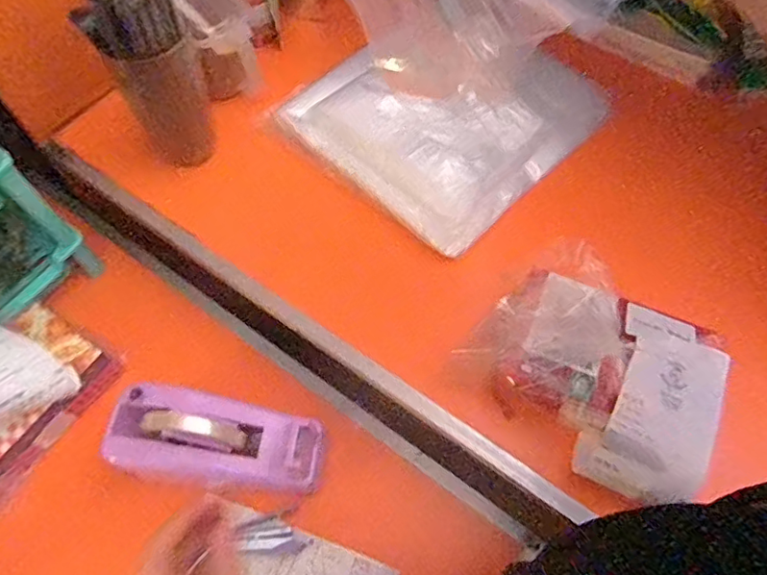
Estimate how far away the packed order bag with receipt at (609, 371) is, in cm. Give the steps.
Edges: (477, 326), (702, 487)
Actual size ≈ 23.8 cm
Size in pixels = √((702 - 477)² + (487 - 326)²) = 277 px
Focal length ≈ 550 px
Distance from the camera = focal length · actual size / size in pixels = 550 · 23.8 / 277 = 47.3 cm
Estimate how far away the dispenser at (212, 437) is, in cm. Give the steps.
Edges: (108, 420), (324, 460)
Actual size ≈ 20.8 cm
Size in pixels = √((324 - 108)² + (460 - 420)²) = 220 px
Distance from the camera = focal length · actual size / size in pixels = 550 · 20.8 / 220 = 52.0 cm
